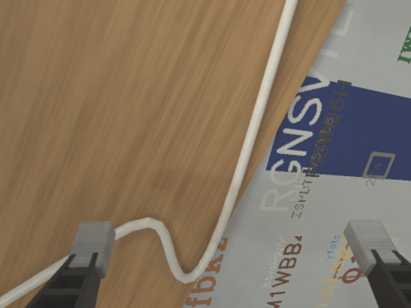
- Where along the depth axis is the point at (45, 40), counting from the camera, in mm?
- I'd say 104 mm.
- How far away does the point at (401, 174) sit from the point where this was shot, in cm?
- It's roughly 19.3 cm from the lens.
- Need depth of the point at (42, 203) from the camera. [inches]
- 4.9 in from the camera.
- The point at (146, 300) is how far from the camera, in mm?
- Close to 160 mm.
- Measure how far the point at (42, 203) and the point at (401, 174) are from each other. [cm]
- About 20.0 cm.
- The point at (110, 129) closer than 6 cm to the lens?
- no
